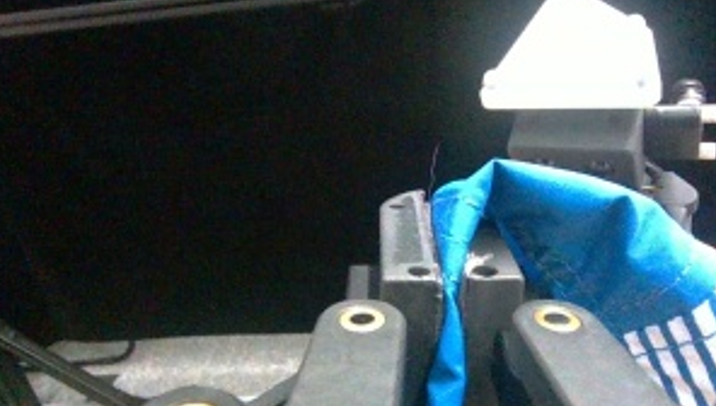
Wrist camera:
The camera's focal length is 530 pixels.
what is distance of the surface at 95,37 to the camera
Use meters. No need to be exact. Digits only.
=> 1.2
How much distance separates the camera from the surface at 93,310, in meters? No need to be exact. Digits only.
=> 1.6
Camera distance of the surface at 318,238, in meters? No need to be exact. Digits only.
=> 1.4
